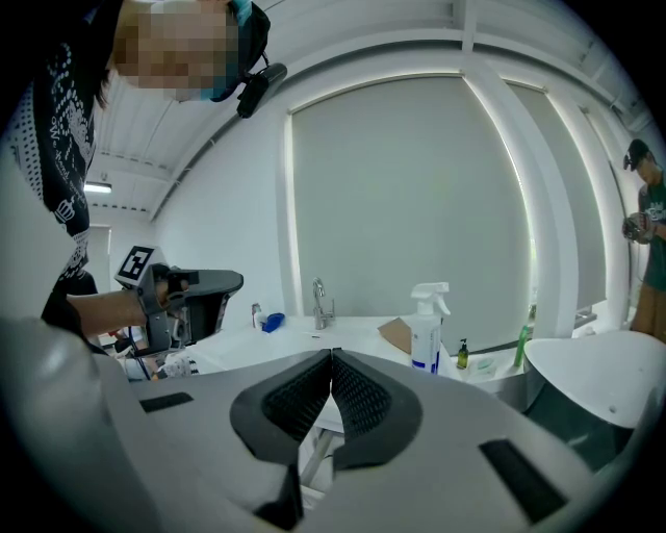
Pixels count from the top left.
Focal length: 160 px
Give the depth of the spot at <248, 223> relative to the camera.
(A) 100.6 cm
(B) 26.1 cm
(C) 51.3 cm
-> A
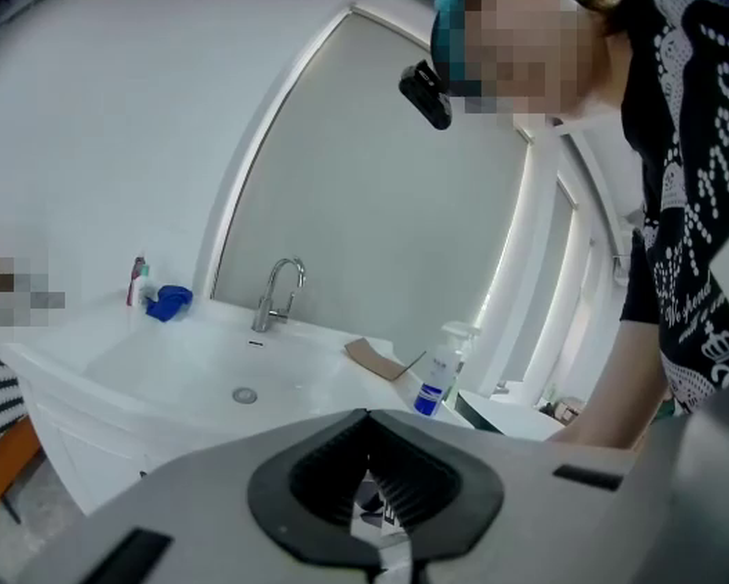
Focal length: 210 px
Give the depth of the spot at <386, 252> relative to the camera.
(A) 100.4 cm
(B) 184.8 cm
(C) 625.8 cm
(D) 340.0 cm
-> A
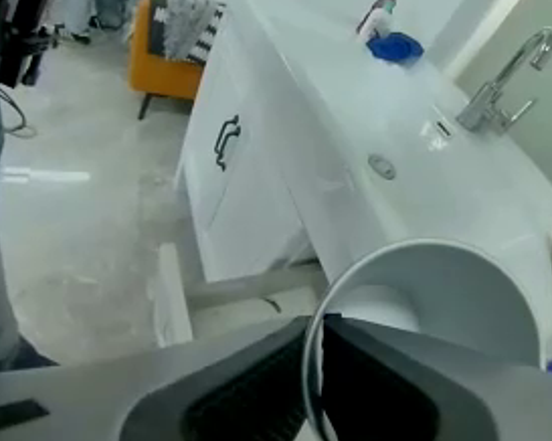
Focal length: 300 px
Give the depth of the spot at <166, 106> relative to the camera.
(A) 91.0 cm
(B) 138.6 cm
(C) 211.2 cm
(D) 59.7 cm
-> B
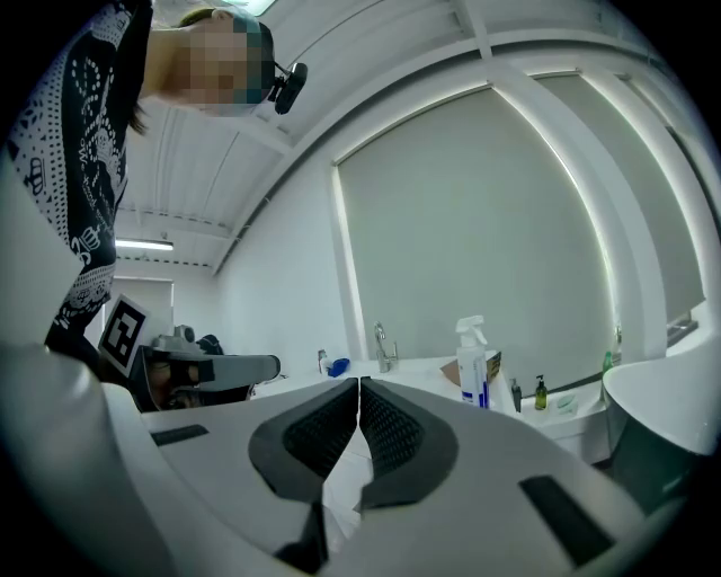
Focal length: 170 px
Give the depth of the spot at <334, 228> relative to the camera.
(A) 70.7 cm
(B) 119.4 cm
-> B
